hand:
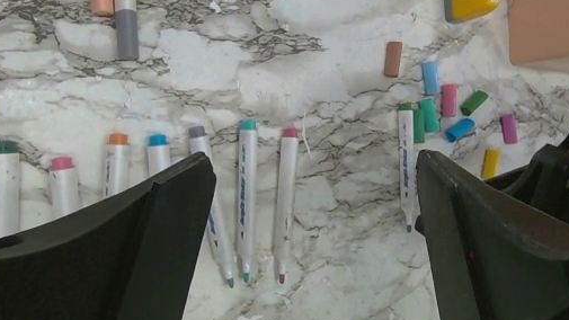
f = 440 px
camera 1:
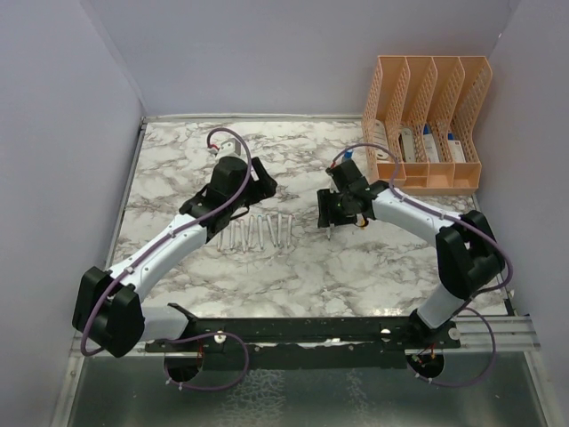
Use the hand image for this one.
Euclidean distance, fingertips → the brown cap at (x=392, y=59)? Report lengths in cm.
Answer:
24.7 cm
